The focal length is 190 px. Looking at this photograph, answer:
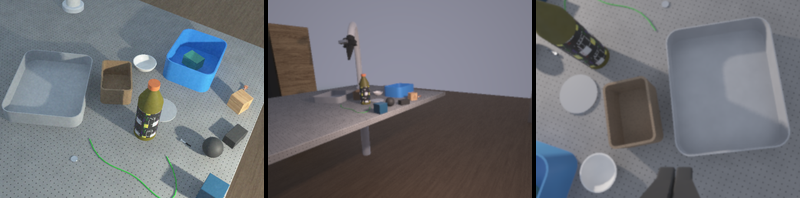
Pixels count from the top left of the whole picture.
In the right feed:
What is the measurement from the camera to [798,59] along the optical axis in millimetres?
390

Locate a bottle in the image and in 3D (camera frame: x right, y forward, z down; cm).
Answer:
[560, 29], at (-18.0, 36.1, -11.6)

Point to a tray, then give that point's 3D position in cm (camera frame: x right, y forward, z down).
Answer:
[726, 87], at (13.2, 40.9, -2.4)

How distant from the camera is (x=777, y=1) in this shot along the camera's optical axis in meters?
0.432

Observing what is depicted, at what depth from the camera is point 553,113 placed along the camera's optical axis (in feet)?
1.623

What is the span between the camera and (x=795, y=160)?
34.4 centimetres

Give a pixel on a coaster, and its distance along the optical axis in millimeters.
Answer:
(578, 94), 487 millimeters

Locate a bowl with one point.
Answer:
(598, 173)

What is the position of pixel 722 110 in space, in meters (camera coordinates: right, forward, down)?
(0.123, 0.399, 0.027)

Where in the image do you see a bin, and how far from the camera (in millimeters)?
(632, 113), 446 millimeters

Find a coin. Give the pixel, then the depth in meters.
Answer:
(665, 4), 0.494 meters

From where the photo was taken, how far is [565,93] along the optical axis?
49.6 cm

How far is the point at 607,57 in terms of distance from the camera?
1.605 ft

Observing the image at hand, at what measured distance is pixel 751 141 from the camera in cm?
37.0

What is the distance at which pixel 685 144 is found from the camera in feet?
1.316

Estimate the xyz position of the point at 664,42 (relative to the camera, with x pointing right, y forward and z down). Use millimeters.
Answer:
(-4, 473, -134)
